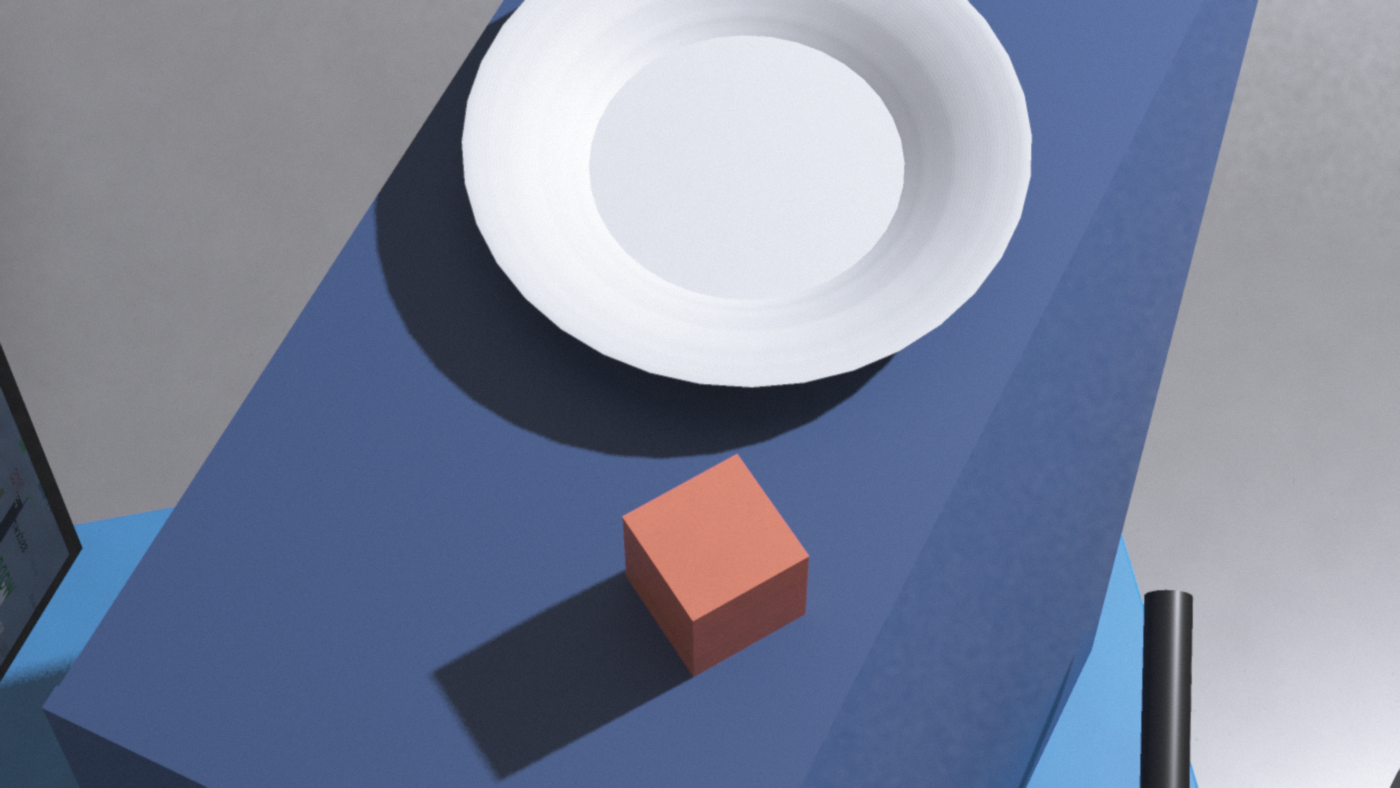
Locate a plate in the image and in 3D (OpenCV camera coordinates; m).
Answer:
[747,176], at (0.013, -0.061, 0.872)

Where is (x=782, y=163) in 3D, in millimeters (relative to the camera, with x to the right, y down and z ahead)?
(23, -65, 874)

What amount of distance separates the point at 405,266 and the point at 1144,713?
0.600 meters

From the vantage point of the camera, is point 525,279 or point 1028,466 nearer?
point 525,279

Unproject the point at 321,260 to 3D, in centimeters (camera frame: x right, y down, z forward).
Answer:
(-32.9, -11.6, 268.7)

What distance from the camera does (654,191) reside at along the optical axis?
87.0 cm

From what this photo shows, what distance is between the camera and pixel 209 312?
266.2cm

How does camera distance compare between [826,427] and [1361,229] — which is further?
[1361,229]

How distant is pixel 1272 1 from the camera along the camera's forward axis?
9.244 feet

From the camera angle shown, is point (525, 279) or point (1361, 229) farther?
point (1361, 229)

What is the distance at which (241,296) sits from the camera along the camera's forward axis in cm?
267.0

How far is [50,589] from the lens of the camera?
136.6 cm

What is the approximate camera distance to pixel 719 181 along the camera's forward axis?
87.1cm

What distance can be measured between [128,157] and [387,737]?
2014 millimetres

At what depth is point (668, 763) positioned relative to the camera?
0.790m

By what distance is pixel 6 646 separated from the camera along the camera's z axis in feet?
4.403

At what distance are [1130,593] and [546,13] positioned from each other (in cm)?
70.8

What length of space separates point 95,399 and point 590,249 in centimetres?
183.0
